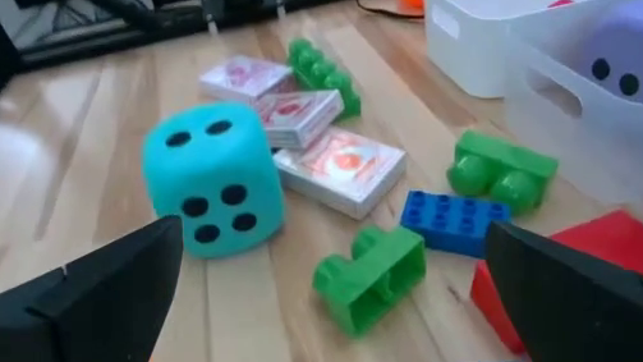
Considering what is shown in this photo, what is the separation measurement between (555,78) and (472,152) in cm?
7.2

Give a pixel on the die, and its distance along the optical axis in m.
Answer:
[207, 179], 0.249 m

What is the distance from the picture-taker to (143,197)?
34.9 cm

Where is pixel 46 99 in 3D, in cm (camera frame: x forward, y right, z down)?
(51.4, -35.8, -10.6)

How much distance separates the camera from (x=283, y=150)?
13.64 inches

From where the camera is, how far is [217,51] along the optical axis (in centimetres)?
56.0

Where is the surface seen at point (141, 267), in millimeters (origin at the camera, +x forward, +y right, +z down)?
(82, -36, 17)

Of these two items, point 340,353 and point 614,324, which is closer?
point 614,324

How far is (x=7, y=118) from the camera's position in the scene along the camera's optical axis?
48.8cm

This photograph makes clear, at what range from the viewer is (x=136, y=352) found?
8.2 centimetres

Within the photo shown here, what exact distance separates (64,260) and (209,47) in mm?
366

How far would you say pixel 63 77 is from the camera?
1.842 feet

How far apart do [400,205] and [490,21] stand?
17.1 centimetres

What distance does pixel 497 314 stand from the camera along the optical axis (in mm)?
227

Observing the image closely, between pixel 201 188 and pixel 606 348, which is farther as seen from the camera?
pixel 201 188

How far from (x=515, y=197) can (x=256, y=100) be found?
0.260 m

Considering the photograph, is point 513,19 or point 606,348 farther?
point 513,19

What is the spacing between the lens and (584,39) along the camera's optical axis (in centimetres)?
35.0
